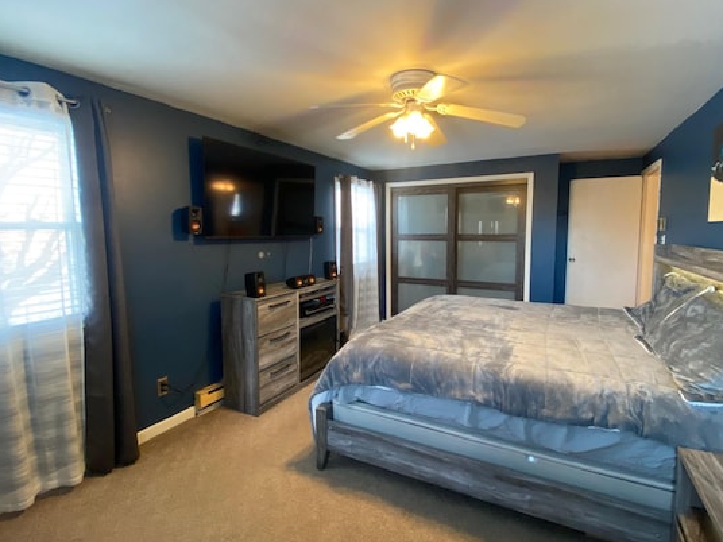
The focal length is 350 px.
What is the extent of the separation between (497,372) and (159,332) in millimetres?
2257

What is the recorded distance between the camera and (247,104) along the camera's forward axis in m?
2.49

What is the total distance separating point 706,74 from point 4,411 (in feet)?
13.3

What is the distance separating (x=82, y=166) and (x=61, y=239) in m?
0.41

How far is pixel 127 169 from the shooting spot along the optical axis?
7.71 ft

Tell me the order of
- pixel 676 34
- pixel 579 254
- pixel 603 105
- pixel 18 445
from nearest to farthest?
pixel 676 34 → pixel 18 445 → pixel 603 105 → pixel 579 254

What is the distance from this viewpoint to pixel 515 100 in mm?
2254

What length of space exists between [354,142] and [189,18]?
2098mm

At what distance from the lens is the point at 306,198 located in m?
3.59

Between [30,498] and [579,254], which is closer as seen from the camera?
[30,498]

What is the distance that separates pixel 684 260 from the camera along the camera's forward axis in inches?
91.3

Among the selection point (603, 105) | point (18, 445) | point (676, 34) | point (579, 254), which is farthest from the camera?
point (579, 254)

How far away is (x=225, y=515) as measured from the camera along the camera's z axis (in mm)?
1831

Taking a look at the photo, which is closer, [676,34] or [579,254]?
[676,34]

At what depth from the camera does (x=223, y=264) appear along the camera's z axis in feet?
9.84

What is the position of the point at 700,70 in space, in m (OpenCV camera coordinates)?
(1.84, -1.09, 1.77)

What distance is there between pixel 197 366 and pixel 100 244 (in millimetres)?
1193

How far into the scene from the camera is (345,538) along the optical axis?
5.45ft

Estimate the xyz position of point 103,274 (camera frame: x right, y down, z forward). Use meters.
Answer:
(-1.45, 0.02, 2.09)

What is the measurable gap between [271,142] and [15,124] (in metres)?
1.87

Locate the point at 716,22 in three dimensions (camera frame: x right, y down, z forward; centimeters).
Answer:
(148, -103, 134)

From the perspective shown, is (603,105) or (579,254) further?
(579,254)

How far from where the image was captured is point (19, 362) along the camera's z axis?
1890mm
